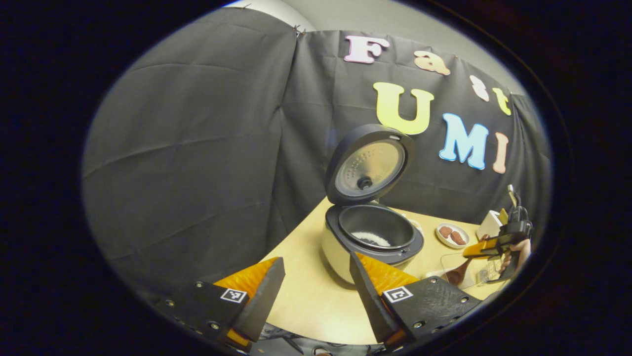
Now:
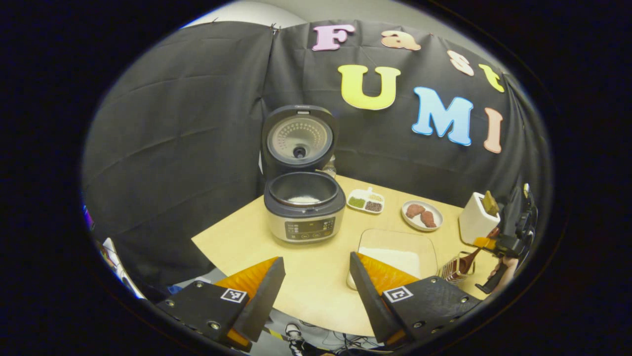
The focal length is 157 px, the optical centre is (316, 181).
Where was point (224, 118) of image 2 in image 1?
[239, 127]
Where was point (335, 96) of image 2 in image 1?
[369, 115]
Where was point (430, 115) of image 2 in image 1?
[455, 142]
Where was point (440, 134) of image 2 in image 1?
[462, 160]
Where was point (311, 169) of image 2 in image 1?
[370, 202]
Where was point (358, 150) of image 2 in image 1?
hidden
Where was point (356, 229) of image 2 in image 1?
hidden
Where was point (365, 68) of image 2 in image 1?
[401, 88]
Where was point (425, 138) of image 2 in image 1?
[449, 164]
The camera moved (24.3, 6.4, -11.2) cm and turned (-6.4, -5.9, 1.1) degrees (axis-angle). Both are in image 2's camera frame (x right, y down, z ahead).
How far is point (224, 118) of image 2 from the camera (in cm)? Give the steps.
In image 1: (239, 127)
Lens distortion: too large to triangulate
Estimated depth ≈ 76.9 cm
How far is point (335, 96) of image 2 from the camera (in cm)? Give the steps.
In image 1: (369, 115)
Lens distortion: too large to triangulate
Estimated depth ≈ 78.3 cm
